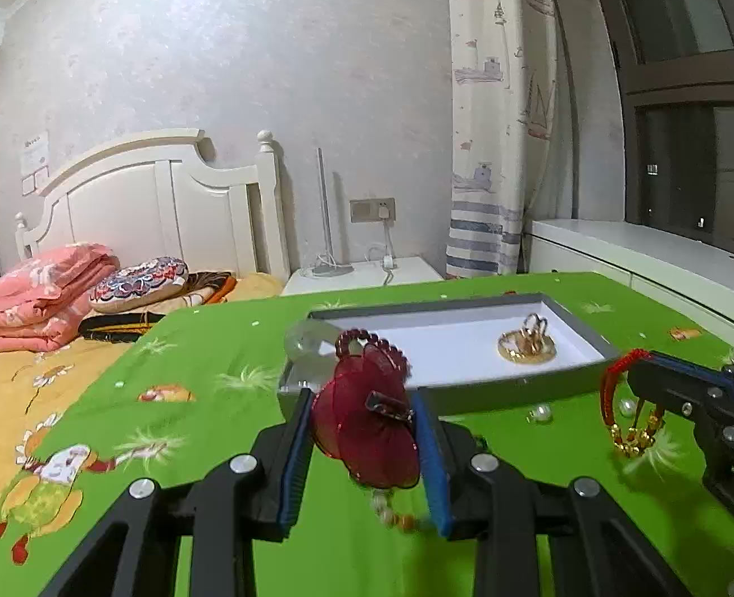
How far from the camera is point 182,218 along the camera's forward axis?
1.238 metres

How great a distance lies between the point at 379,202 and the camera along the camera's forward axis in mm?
1323

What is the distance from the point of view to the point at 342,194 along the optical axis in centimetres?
130.3

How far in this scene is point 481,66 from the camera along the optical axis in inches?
35.47

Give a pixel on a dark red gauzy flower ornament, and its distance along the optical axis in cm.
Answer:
(366, 427), 9.6 cm

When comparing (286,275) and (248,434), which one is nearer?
(248,434)

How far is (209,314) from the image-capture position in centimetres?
51.6

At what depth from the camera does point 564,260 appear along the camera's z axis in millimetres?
707

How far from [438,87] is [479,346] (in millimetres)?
1243

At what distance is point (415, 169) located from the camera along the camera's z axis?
1292 millimetres

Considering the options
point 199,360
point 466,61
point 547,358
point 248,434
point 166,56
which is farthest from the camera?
point 166,56

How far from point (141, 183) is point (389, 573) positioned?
5.032ft

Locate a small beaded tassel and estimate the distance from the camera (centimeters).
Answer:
[394, 515], 16.7 centimeters

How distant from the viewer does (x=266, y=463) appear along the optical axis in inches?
3.05

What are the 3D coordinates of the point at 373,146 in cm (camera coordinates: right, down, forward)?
(2.5, -58.9, 125.2)

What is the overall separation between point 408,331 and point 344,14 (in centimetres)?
136.4

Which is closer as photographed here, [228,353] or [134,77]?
[228,353]

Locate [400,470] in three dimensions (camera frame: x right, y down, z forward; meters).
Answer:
(0.010, 0.053, 0.097)

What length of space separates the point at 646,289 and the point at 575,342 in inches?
11.23
